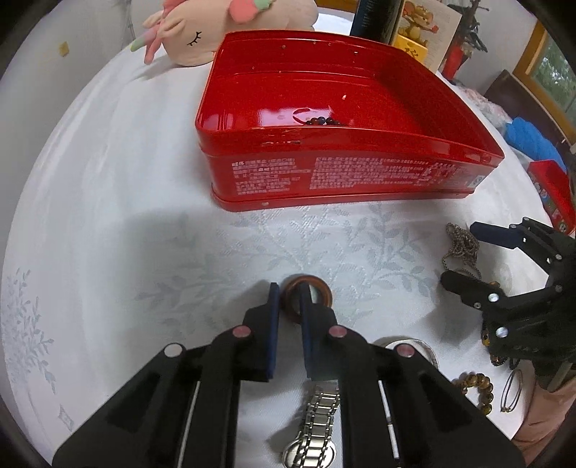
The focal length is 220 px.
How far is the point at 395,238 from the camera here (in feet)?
0.485

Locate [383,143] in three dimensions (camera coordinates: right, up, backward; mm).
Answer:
(50, 50, -103)

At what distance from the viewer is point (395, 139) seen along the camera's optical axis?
101mm

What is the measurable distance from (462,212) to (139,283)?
0.277 meters

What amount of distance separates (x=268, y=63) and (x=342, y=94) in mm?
108

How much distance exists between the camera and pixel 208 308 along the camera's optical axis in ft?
0.392

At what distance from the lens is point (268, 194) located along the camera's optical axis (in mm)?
134

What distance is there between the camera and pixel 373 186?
14.0cm

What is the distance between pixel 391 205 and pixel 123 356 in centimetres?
22.5

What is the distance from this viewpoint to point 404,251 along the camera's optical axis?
14.4cm

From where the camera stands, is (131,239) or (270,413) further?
(131,239)

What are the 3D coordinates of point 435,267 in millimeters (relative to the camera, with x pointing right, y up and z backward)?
(111, -23, -140)

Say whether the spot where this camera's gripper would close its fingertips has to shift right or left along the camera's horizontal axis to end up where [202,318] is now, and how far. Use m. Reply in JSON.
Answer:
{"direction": "left", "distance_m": 0.050}

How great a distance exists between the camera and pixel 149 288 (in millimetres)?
120

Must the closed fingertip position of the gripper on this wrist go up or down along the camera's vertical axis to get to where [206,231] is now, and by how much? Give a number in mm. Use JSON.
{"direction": "up", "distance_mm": 39}

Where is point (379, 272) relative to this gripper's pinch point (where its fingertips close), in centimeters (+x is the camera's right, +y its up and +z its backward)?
(6.0, 1.1, -0.6)

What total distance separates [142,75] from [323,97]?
33.2 cm

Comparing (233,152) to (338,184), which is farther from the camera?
(338,184)

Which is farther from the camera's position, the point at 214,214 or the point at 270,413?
the point at 214,214

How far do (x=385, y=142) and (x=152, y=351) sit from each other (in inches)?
7.17

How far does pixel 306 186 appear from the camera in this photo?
0.132 m

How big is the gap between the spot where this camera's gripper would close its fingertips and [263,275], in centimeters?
1.9

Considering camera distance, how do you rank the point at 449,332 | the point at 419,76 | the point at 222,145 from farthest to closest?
the point at 419,76 → the point at 449,332 → the point at 222,145

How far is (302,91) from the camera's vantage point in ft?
0.729

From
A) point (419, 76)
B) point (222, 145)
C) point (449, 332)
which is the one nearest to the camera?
point (222, 145)

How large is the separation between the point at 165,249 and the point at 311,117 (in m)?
0.179

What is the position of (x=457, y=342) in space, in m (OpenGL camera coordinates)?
(0.127, -0.079, -0.116)
